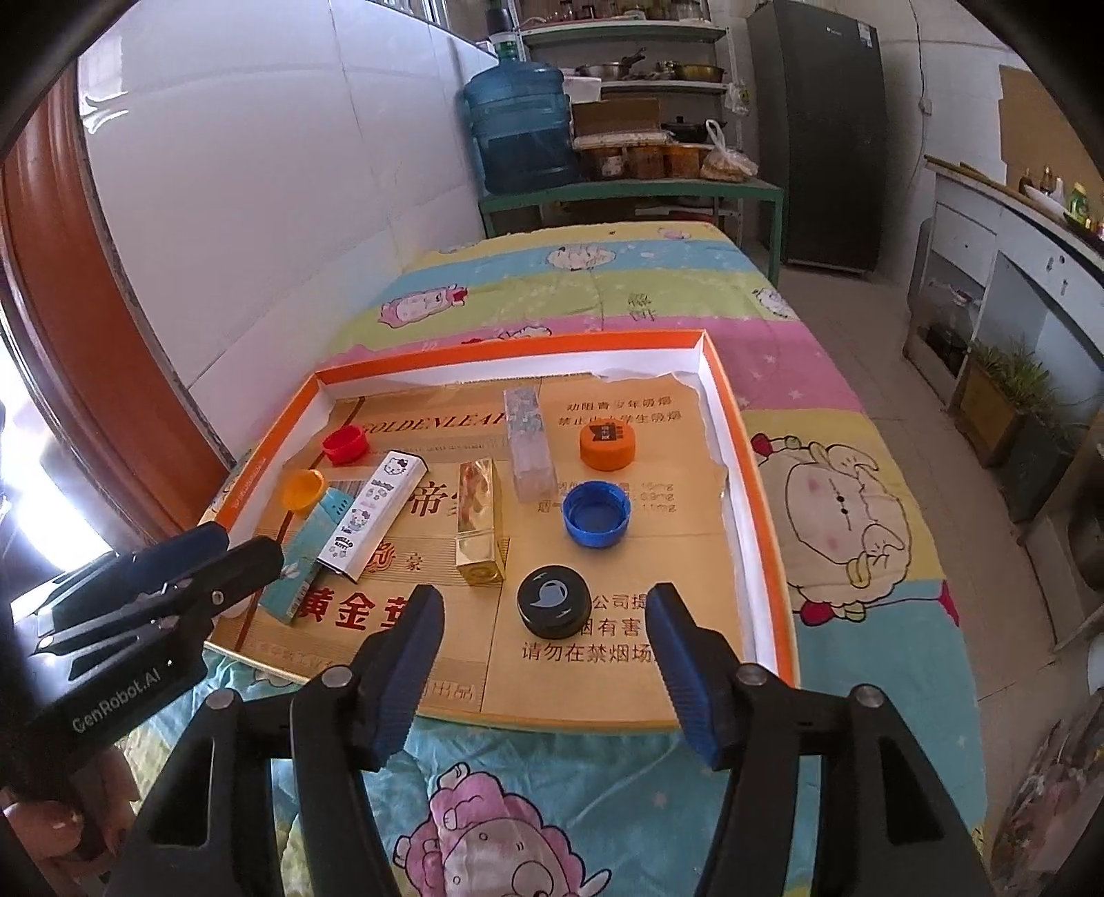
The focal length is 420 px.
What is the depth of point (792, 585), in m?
0.16
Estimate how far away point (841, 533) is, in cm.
17.3
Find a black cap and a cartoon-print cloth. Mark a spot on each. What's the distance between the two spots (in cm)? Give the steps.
Black cap: pixel (553, 596), depth ≈ 16.4 cm
Cartoon-print cloth: pixel (477, 811), depth ≈ 11.9 cm
Difference in the image plane ≈ 8.0 cm
Depth difference = 16.4 - 11.9 = 4.5 cm
Distance = √(difference in the image plane² + depth difference²) = √(8.0² + 4.5²) = 9.2 cm
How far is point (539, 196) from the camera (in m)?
0.92
